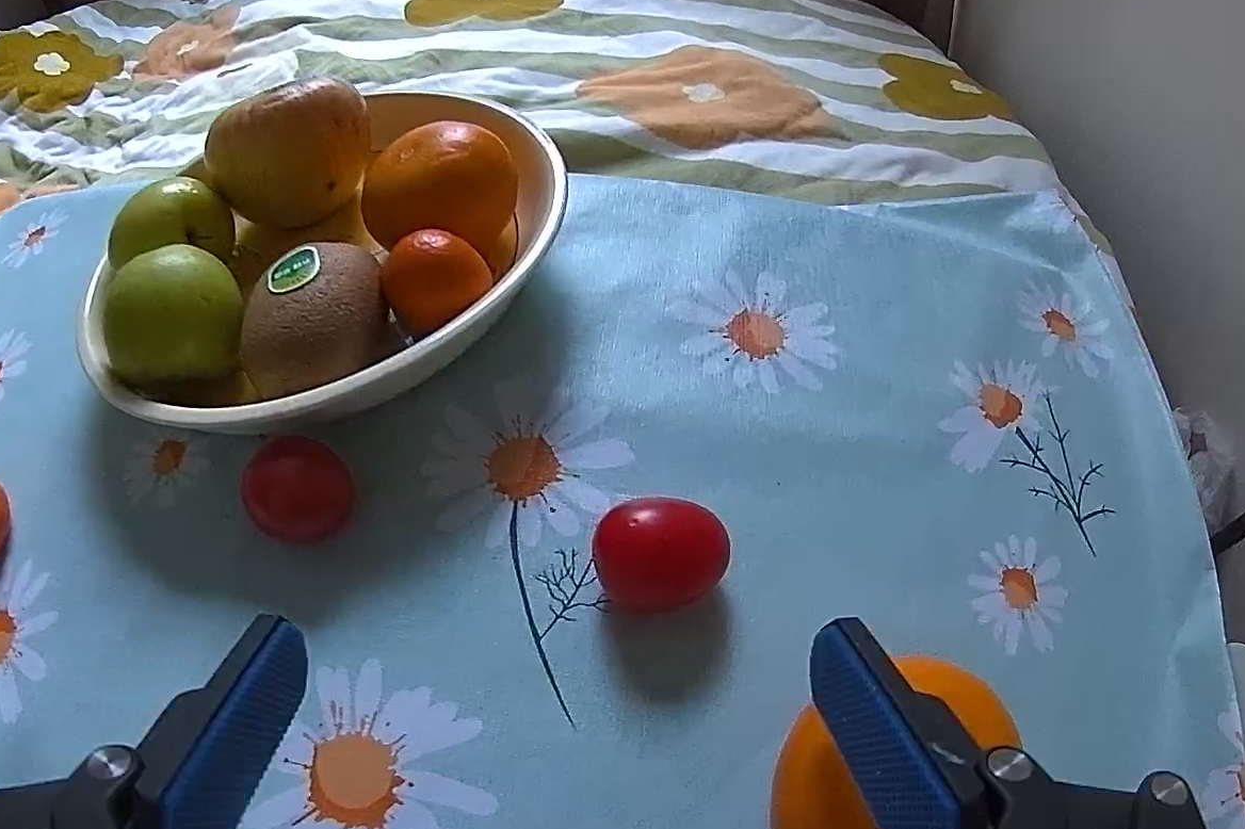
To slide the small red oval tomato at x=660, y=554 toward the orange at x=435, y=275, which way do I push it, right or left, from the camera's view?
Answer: left
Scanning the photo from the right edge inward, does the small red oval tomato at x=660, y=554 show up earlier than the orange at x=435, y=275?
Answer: yes
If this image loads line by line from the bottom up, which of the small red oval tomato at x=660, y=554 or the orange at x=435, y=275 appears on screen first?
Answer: the small red oval tomato
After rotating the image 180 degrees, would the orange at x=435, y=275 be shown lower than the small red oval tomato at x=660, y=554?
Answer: yes
